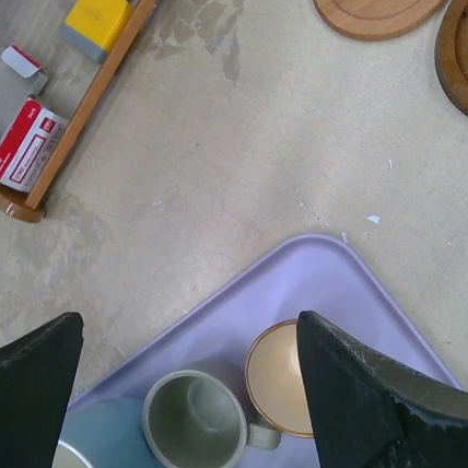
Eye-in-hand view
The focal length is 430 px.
Determine whether the lavender tray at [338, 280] is within 300 mm of the end-effector fingertips.
Yes.
Say whether the pale blue cup at [106, 457] is less than 200 mm from the pincer tips.
Yes.
You're trying to reach the copper-orange cup at [278, 381]. Move left or right?
Right.
What is the Euclidean distance from the gripper fingertips to the grey-green cup at [194, 424] (millimeters)? A rough figure will do.
180 mm.
